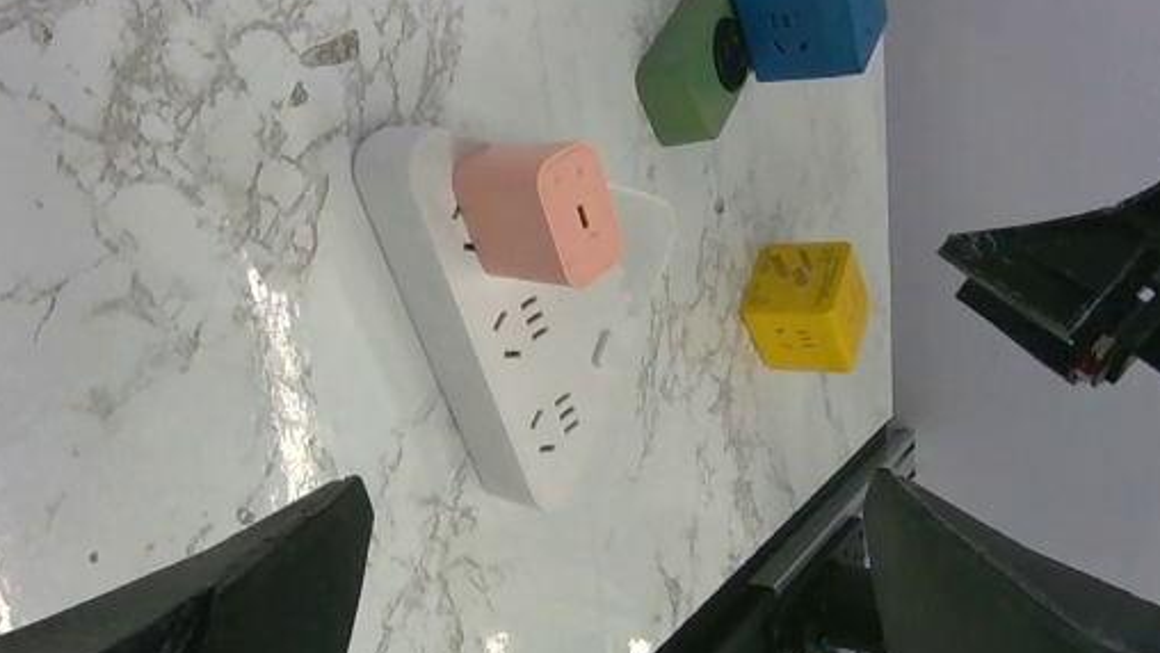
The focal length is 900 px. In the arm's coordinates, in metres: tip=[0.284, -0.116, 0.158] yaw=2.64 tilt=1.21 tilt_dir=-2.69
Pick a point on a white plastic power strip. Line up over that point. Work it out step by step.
White plastic power strip: at (526, 357)
Going straight down, the gripper lands at: (133, 446)
Error right in the picture ~ 0.127 m
Error up in the picture ~ 0.023 m
Picture right, in the arm's axes = (cos(yaw), sin(yaw)) = (cos(2.64), sin(2.64)) = (-0.877, 0.481)
Picture up, in the arm's axes = (-sin(yaw), cos(yaw)) = (-0.481, -0.877)
Move = error right * picture right + error up * picture up = 0.127 * (-0.877, 0.481) + 0.023 * (-0.481, -0.877) = (-0.122, 0.041) m
New position = tip + move = (0.284, -0.116) + (-0.122, 0.041) = (0.162, -0.075) m
Distance to move = sqrt((-0.122)**2 + 0.041**2) = 0.129 m
Lined up before the move (within 0.02 m)? 0.129 >= 0.02, so no
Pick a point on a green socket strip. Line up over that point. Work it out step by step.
Green socket strip: at (693, 67)
Going straight down, the gripper lands at: (133, 446)
Error right in the picture ~ 0.258 m
Error up in the picture ~ 0.163 m
Picture right, in the arm's axes = (cos(yaw), sin(yaw)) = (cos(2.64), sin(2.64)) = (-0.877, 0.481)
Picture up, in the arm's axes = (-sin(yaw), cos(yaw)) = (-0.481, -0.877)
Move = error right * picture right + error up * picture up = 0.258 * (-0.877, 0.481) + 0.163 * (-0.481, -0.877) = (-0.305, -0.019) m
New position = tip + move = (0.284, -0.116) + (-0.305, -0.019) = (-0.021, -0.135) m
Distance to move = sqrt((-0.305)**2 + (-0.019)**2) = 0.306 m
Lined up before the move (within 0.02 m)? 0.306 >= 0.02, so no
